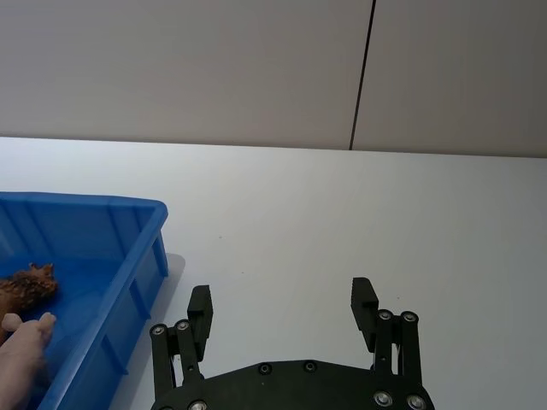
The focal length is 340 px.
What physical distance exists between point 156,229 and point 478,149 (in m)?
0.49

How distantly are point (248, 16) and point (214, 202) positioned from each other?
24.4 centimetres

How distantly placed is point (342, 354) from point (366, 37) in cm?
38.4

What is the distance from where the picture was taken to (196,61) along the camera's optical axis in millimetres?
467

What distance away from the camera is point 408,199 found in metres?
0.42

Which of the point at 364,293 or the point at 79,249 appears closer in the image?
the point at 364,293

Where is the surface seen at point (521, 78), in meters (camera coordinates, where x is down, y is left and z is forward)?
(-0.172, -0.337, 0.450)

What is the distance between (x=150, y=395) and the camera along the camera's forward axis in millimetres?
231

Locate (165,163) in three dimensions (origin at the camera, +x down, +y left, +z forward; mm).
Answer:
(-60, 153, 483)

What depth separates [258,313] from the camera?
0.951 feet

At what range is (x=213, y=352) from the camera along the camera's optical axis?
0.854ft

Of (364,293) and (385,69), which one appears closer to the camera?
(364,293)

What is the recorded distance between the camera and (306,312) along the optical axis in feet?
0.95

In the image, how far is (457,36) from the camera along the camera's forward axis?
0.43 m

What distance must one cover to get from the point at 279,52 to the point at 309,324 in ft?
1.15

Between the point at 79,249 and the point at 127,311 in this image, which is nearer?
the point at 127,311

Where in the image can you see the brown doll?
[30, 284]

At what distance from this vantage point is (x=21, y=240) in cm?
31.7

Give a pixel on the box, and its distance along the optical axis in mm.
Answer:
[146,213], 289 mm
